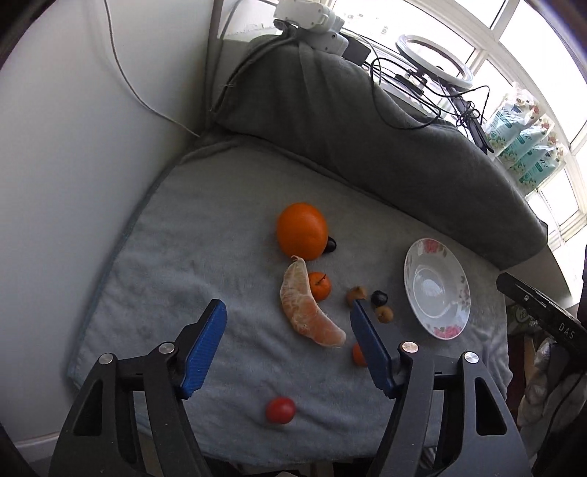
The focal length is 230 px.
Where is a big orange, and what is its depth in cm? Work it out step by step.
Position in the image: (302, 230)
Opposite edges: (302, 203), (302, 258)
Size in pixels = 258 - 203 = 55 px
Real size ≈ 6.7 cm
Distance = focal length × real size / size in pixels = 230 × 6.7 / 55 = 28.0 cm
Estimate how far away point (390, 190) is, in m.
0.364
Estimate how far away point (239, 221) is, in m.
0.304
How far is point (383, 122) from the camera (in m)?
0.251
